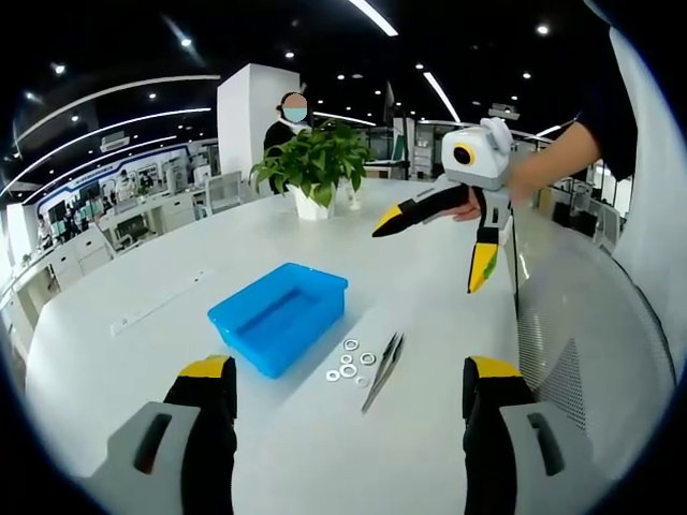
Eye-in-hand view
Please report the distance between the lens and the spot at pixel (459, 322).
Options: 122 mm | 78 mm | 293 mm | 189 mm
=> 293 mm
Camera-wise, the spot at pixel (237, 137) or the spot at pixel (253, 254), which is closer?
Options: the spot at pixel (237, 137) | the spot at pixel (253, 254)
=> the spot at pixel (253, 254)
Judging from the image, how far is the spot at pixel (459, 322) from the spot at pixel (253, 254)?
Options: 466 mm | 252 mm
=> 466 mm
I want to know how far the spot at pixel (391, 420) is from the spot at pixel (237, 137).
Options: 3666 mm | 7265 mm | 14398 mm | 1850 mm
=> 3666 mm
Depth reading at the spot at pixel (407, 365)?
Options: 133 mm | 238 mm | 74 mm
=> 238 mm
